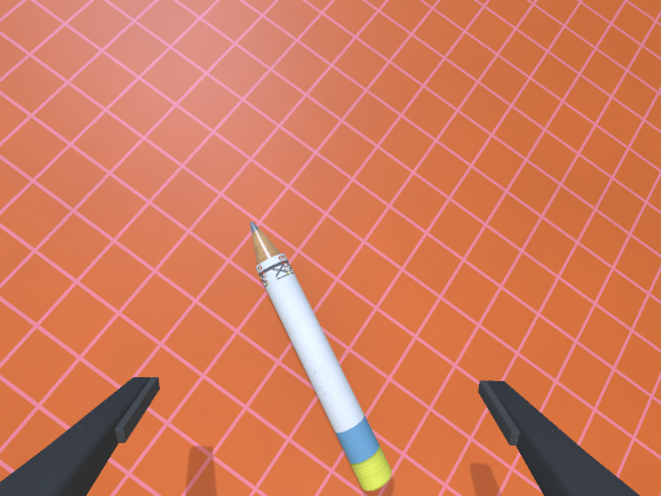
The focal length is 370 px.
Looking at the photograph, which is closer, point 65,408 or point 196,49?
point 65,408

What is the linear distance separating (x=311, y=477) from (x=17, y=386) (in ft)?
0.410

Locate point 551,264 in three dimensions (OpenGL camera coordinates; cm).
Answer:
(11.3, -0.8, -18.9)

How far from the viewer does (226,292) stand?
0.166 m

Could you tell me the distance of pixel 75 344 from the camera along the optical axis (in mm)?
154

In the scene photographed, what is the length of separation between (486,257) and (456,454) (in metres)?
0.092

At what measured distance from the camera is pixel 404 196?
0.609 feet

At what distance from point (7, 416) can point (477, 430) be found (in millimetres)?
196

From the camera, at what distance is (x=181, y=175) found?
174 mm

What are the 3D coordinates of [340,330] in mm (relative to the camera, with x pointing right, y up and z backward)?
(4, -37, -169)

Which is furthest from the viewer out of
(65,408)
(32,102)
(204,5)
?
(204,5)

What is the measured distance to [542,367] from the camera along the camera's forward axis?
177 mm

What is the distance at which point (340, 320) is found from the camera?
170mm

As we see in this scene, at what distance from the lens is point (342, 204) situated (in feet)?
0.594

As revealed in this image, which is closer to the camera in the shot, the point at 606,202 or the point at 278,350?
the point at 278,350

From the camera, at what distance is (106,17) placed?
185mm

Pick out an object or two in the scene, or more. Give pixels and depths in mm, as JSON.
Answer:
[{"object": "marker", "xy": [320, 364], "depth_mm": 151}]

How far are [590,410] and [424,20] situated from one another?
0.220 meters
